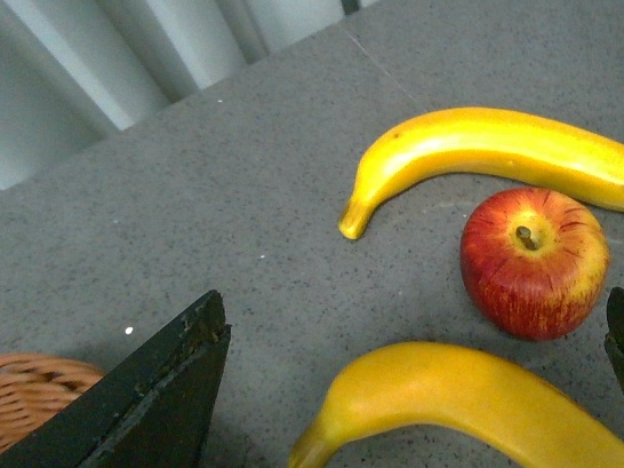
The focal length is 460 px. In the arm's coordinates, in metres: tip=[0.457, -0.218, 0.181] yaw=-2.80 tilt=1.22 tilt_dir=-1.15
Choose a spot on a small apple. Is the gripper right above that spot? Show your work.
Small apple: pixel (534, 251)
Spot straight below the gripper: (442, 445)
Offset right in the image ≈ 0.052 m
Offset up in the image ≈ 0.068 m
Image right, in the arm's axes = (cos(yaw), sin(yaw)) = (cos(-2.80), sin(-2.80)) = (-0.942, -0.335)
Image up, in the arm's axes = (-sin(yaw), cos(yaw)) = (0.335, -0.942)
Move = offset right × image right + offset up × image up = 0.052 × (-0.942, -0.335) + 0.068 × (0.335, -0.942) = (-0.026, -0.081) m
New position = tip + move = (0.457, -0.218) + (-0.026, -0.081) = (0.431, -0.299) m
Distance to move = √((-0.026)² + (-0.081)²) = 0.085 m
Lined up (within 0.02 m)? 0.085 ≥ 0.02, so no
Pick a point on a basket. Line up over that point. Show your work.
Basket: pixel (39, 382)
Spot straight below the gripper: (442, 445)
Offset right in the image ≈ -0.174 m
Offset up in the image ≈ 0.016 m
Image right, in the arm's axes = (cos(yaw), sin(yaw)) = (cos(-2.80), sin(-2.80)) = (-0.942, -0.335)
Image up, in the arm's axes = (-sin(yaw), cos(yaw)) = (0.335, -0.942)
Move = offset right × image right + offset up × image up = -0.174 × (-0.942, -0.335) + 0.016 × (0.335, -0.942) = (0.169, 0.043) m
New position = tip + move = (0.457, -0.218) + (0.169, 0.043) = (0.626, -0.175) m
Distance to move = √(0.169² + 0.043²) = 0.174 m
Lined up before the move (within 0.02 m)? 0.174 ≥ 0.02, so no
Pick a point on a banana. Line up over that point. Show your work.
Banana: pixel (529, 148)
Spot straight below the gripper: (442, 445)
Offset right in the image ≈ 0.068 m
Offset up in the image ≈ 0.147 m
Image right, in the arm's axes = (cos(yaw), sin(yaw)) = (cos(-2.80), sin(-2.80)) = (-0.942, -0.335)
Image up, in the arm's axes = (-sin(yaw), cos(yaw)) = (0.335, -0.942)
Move = offset right × image right + offset up × image up = 0.068 × (-0.942, -0.335) + 0.147 × (0.335, -0.942) = (-0.015, -0.161) m
New position = tip + move = (0.457, -0.218) + (-0.015, -0.161) = (0.442, -0.379) m
Distance to move = √((-0.015)² + (-0.161)²) = 0.162 m
Lined up before the move (within 0.02 m)? 0.162 ≥ 0.02, so no
